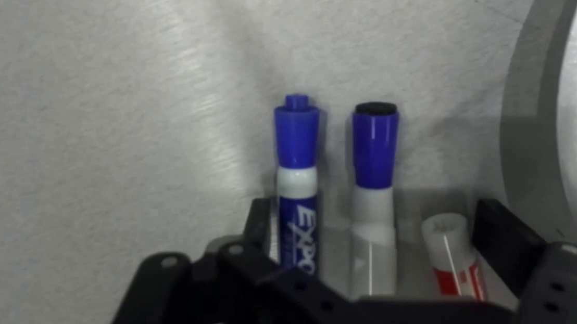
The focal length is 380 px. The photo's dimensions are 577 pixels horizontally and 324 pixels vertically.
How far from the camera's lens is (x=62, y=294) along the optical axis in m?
0.198

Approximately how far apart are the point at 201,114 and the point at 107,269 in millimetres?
94

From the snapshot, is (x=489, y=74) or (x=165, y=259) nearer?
(x=165, y=259)

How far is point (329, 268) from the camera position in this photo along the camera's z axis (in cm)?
18.2

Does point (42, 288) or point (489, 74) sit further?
point (42, 288)

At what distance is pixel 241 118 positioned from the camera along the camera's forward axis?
0.540ft

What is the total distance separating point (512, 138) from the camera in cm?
15.6

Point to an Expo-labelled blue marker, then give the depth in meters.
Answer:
(297,141), 0.148 meters

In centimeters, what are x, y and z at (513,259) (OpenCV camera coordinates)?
(7.7, 3.4, 12.9)

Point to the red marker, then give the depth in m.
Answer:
[454, 261], 0.150 m

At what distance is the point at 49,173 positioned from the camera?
0.179 metres

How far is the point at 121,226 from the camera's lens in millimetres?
184

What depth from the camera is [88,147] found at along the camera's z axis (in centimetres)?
17.4

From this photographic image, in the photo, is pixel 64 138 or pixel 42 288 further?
pixel 42 288

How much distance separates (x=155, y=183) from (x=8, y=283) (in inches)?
3.94

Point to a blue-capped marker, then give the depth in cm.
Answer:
[375, 151], 14.7 cm

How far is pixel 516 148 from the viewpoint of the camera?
157 mm

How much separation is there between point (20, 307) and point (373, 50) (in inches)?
8.55

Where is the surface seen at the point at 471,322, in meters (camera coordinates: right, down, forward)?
(0.043, 0.037, 0.088)

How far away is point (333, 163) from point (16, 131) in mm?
143
